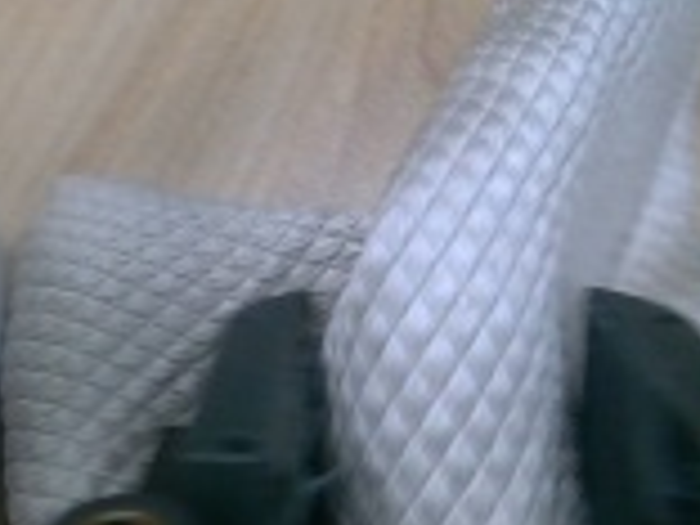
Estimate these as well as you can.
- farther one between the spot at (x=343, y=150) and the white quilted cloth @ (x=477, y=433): The spot at (x=343, y=150)
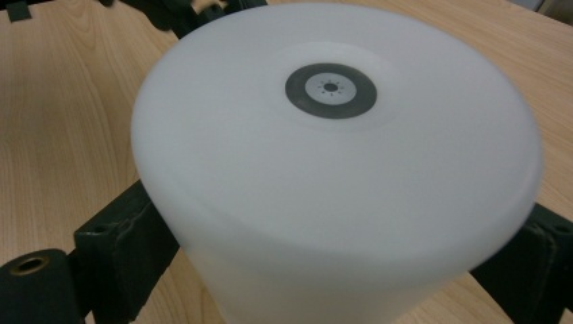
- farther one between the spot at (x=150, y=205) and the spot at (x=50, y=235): The spot at (x=50, y=235)
